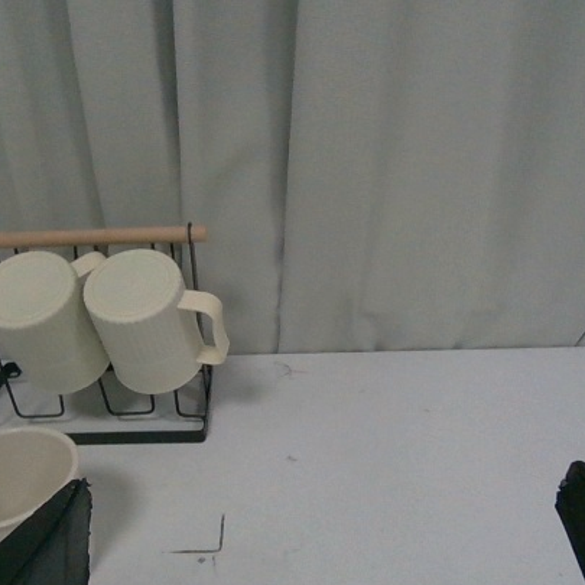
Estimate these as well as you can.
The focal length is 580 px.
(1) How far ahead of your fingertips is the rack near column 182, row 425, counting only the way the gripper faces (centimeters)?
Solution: Around 35.0 cm.
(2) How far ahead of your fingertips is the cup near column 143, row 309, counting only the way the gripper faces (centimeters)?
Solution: Around 29.9 cm.
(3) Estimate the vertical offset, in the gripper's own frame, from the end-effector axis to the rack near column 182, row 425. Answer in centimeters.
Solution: Down: 25.3 cm.
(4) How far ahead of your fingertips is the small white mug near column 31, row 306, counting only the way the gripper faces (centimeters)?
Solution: Around 30.4 cm.
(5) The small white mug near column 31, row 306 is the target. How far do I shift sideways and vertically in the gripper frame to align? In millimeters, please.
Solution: Left: 173 mm; down: 111 mm.
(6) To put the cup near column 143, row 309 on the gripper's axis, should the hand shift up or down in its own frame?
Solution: Down.
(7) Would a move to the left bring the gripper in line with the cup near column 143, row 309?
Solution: Yes.
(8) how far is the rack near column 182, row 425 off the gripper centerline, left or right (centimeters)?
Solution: Left: 7.6 cm.
